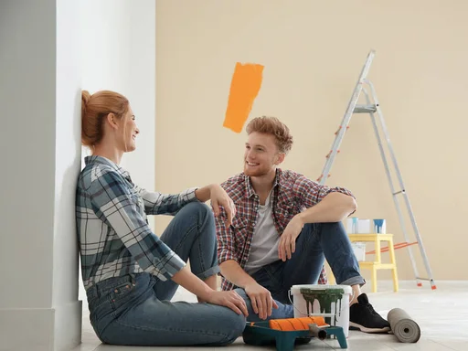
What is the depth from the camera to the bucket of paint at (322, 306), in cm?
189.6
